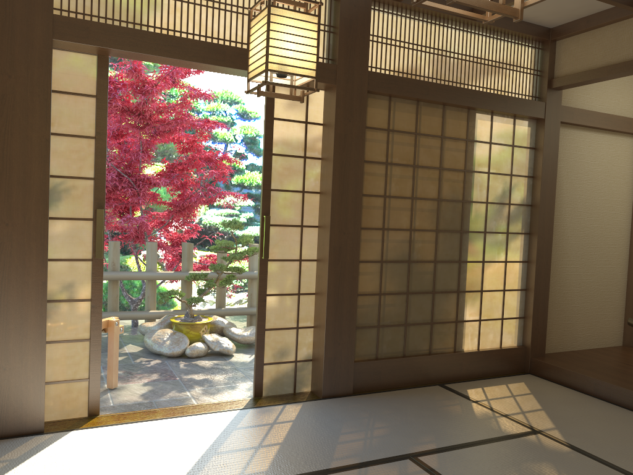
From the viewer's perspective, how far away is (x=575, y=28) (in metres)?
4.48

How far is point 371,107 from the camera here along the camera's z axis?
4075 millimetres

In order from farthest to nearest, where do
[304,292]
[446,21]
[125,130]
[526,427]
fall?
[125,130] > [446,21] > [304,292] > [526,427]

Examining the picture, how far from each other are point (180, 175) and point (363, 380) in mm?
3688

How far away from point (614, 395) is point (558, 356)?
81cm

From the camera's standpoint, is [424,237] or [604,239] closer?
[424,237]

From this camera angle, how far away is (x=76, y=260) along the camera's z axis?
3.35 meters

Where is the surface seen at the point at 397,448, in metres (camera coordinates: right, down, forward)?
(0.46, 1.21, 3.14)

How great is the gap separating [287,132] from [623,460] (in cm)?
291

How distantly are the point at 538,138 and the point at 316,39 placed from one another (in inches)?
128

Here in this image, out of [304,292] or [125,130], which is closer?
[304,292]

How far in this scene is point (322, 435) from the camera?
10.7 ft

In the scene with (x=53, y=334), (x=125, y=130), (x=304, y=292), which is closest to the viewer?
(x=53, y=334)

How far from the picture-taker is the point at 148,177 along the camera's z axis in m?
6.13

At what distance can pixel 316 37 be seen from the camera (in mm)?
2169

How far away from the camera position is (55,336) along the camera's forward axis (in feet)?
10.9

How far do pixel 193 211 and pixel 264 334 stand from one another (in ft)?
11.6

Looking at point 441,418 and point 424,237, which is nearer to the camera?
point 441,418

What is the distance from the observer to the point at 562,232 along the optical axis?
5.02m

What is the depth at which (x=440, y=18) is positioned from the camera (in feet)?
14.1

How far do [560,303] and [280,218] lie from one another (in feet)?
9.38

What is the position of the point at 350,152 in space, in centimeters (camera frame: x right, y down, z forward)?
(24, -61, 391)

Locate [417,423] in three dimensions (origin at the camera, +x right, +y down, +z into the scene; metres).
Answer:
(0.65, 1.20, 3.53)
